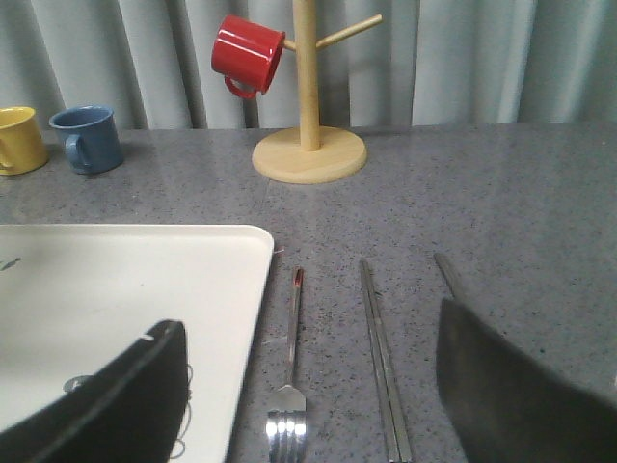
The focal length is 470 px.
Question: Is the spot at pixel (508, 206) or the spot at pixel (496, 411) the nearer one? Reply in plain English.
Answer: Looking at the spot at pixel (508, 206) and the spot at pixel (496, 411), what sits nearer the lens is the spot at pixel (496, 411).

Question: What is the distance between the camera and the spot at pixel (588, 121)? Reply in plain English.
Answer: The distance from the camera to the spot at pixel (588, 121) is 691 mm.

Question: For this image, is the spot at pixel (180, 190) less than 370 mm away from the camera?
Answer: No

Question: From the camera, how far is the spot at pixel (488, 389)? Reply in plain English.
Answer: The distance between the lens and the spot at pixel (488, 389) is 89 mm.

Question: How far is the spot at pixel (527, 99) from me, looking through this camera? Reply in plain English.
Answer: In this image, the depth of the spot at pixel (527, 99) is roughly 703 mm.

